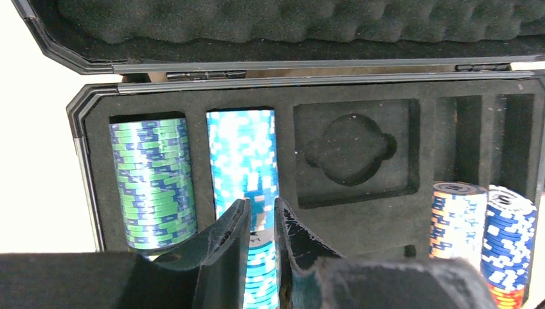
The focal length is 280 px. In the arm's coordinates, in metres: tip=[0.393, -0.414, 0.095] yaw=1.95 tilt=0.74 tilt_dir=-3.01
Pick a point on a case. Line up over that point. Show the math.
Case: at (405, 60)
Where the gripper would land: (259, 200)
Error right in the picture ~ 0.095 m
Error up in the picture ~ 0.084 m
Picture right, in the arm's axes = (cos(yaw), sin(yaw)) = (cos(1.95), sin(1.95)) = (-0.370, 0.929)
Picture up, in the arm's axes = (-sin(yaw), cos(yaw)) = (-0.929, -0.370)
Move = error right * picture right + error up * picture up = 0.095 * (-0.370, 0.929) + 0.084 * (-0.929, -0.370) = (-0.113, 0.057) m
Goal = tip + move = (0.393, -0.414) + (-0.113, 0.057) = (0.280, -0.357) m
Length of the move = sqrt((-0.113)**2 + 0.057**2) = 0.127 m
Lined up already (within 0.02 m)? 0.127 >= 0.02, so no
